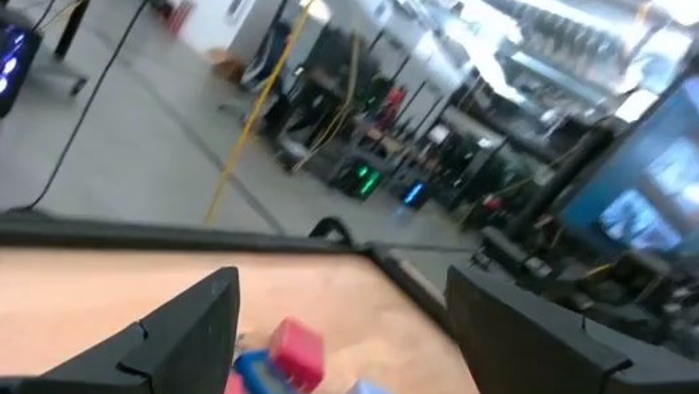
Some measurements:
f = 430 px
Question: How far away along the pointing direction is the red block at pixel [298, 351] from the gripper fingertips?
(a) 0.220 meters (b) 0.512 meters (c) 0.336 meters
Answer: (a)

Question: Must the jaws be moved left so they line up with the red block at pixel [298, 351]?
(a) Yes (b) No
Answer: (a)

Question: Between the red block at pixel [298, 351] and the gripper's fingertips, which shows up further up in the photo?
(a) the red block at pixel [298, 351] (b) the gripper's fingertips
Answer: (b)

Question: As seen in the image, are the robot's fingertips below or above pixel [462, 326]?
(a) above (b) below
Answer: (a)

